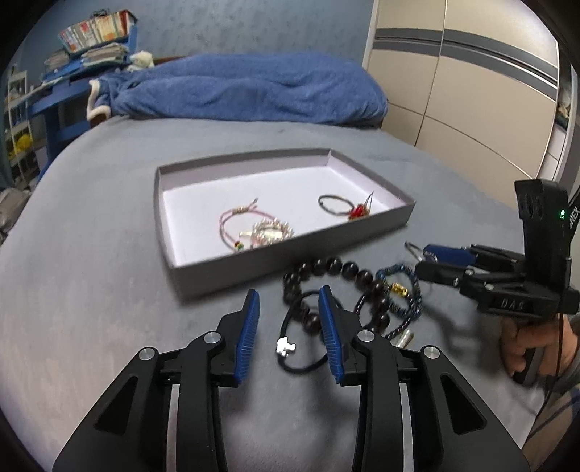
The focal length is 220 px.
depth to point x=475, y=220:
361 mm.
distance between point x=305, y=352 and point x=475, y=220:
467 mm.
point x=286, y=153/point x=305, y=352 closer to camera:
Point x=305, y=352.
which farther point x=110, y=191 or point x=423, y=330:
Point x=110, y=191.
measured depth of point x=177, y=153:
382 mm.
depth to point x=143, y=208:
227 mm.
